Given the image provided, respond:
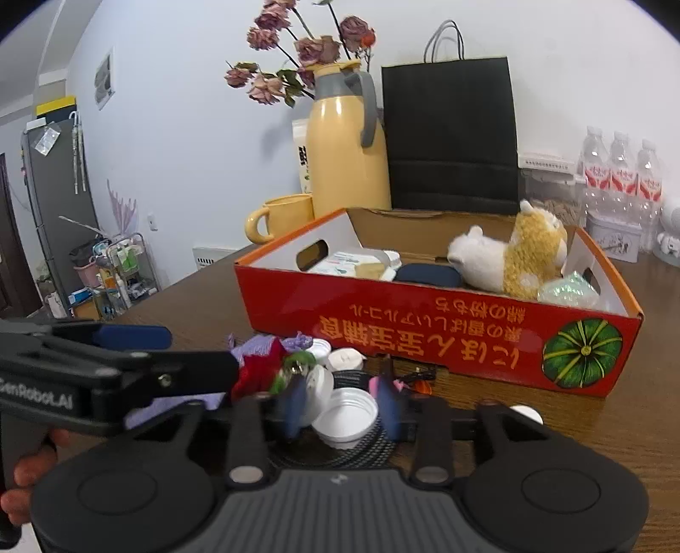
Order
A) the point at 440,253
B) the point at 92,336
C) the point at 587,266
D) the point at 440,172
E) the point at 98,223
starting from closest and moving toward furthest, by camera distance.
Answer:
the point at 92,336 < the point at 587,266 < the point at 440,253 < the point at 440,172 < the point at 98,223

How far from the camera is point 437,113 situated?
47.5 cm

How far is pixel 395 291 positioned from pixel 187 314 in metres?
0.279

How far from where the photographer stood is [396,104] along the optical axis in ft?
1.661

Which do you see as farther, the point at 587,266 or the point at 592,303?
the point at 587,266

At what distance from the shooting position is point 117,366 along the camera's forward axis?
0.283ft

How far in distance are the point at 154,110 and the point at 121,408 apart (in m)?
1.507

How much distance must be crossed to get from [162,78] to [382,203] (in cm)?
120.6

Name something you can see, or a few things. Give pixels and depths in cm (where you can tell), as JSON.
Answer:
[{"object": "plush alpaca", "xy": [510, 260], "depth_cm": 27.5}, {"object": "black braided cable", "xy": [366, 451]}, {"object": "yellow thermos", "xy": [347, 170], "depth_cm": 47.0}, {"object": "white cap", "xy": [347, 415], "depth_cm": 17.2}, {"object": "yellow mug", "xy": [285, 219], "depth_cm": 54.4}, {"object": "black paper bag", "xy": [451, 136], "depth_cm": 48.2}]

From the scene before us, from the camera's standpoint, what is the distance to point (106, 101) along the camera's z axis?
1213 mm

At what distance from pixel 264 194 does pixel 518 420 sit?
97.8 centimetres

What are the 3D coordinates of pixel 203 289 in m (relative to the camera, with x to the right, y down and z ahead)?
(-0.198, -0.025, 0.426)

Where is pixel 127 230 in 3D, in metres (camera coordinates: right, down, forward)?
(-1.352, -0.483, 1.632)

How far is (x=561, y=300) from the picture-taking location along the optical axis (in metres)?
0.196

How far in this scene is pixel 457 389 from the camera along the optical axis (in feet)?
0.676

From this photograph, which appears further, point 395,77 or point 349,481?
point 395,77

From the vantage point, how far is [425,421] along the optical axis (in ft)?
0.258

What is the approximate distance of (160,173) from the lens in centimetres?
118.6
